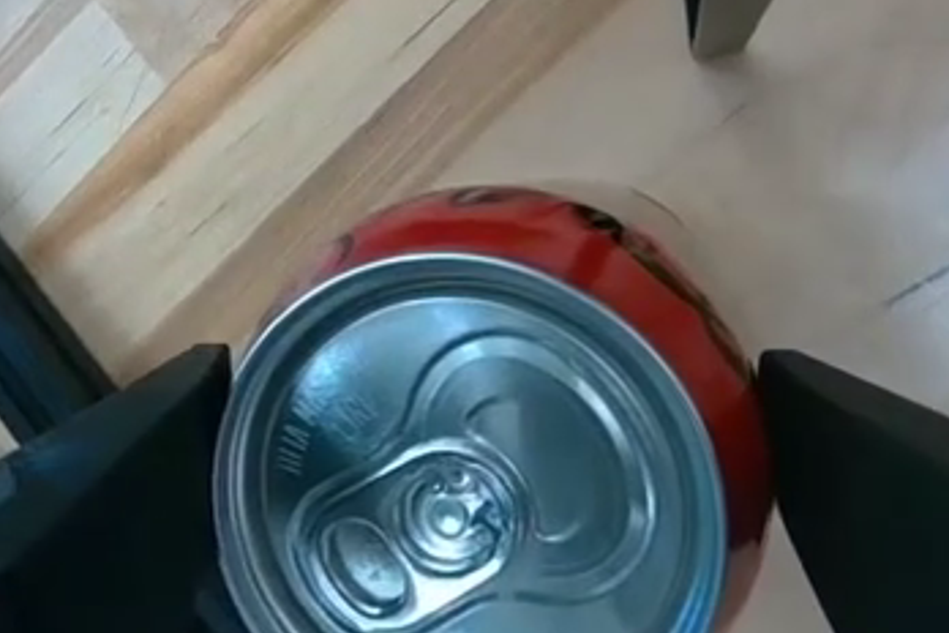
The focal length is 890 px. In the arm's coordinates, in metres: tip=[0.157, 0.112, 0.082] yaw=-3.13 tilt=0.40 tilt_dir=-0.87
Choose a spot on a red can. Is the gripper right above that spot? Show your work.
Red can: at (478, 478)
Going straight down, the gripper lands at: (498, 385)
Gap right in the picture ~ 0.001 m
Gap up in the picture ~ -0.006 m
Picture right, in the arm's axes = (cos(yaw), sin(yaw)) = (cos(-3.13), sin(-3.13)) = (-1.000, -0.012)
Picture up, in the arm's axes = (-sin(yaw), cos(yaw)) = (0.012, -1.000)
Move = gap right * picture right + gap up * picture up = 0.001 * (-1.000, -0.012) + (-0.006) * (0.012, -1.000) = (-0.001, 0.006) m
Goal = tip + move = (0.157, 0.112) + (-0.001, 0.006) = (0.156, 0.118) m
Length of the move = sqrt((-0.001)**2 + 0.006**2) = 0.006 m
Lined up (within 0.02 m)? 0.006 < 0.02, so yes
